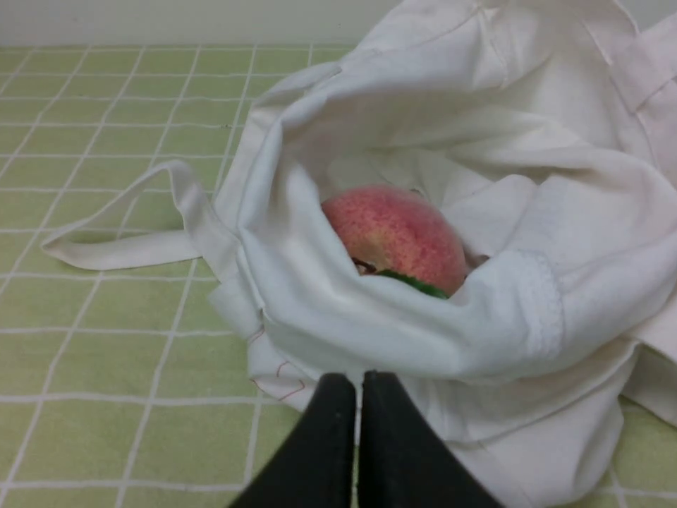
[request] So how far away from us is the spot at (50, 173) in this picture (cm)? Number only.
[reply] 42.7
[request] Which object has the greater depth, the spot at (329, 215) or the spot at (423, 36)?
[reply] spot at (423, 36)
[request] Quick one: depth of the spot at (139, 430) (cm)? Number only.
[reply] 27.4
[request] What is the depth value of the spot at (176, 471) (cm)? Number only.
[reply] 25.9
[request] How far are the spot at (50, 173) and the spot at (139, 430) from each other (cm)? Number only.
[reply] 22.6
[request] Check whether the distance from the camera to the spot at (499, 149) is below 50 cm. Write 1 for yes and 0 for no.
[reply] 1
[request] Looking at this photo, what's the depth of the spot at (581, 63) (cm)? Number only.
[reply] 31.7
